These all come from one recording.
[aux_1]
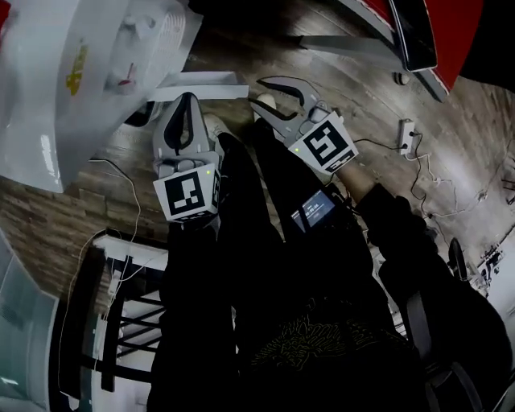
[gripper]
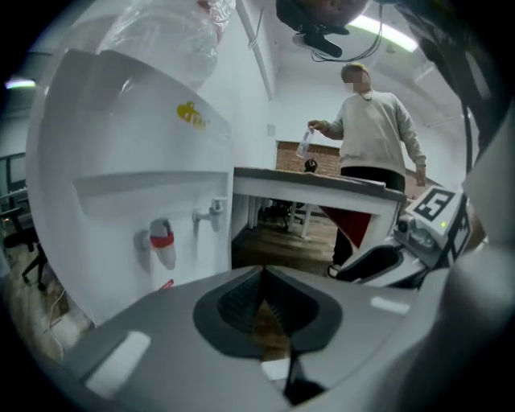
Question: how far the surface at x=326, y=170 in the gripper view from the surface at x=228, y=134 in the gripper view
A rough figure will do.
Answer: 235 cm

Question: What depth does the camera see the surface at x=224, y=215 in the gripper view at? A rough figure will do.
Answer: 28 cm

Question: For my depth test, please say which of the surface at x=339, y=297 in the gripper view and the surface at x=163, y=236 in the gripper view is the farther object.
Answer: the surface at x=163, y=236 in the gripper view

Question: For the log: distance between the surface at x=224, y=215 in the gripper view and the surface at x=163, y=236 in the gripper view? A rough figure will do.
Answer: 19 cm

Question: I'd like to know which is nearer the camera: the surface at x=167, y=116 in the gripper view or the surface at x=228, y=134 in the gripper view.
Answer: the surface at x=167, y=116 in the gripper view

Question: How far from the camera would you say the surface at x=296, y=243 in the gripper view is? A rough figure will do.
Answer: 132 cm

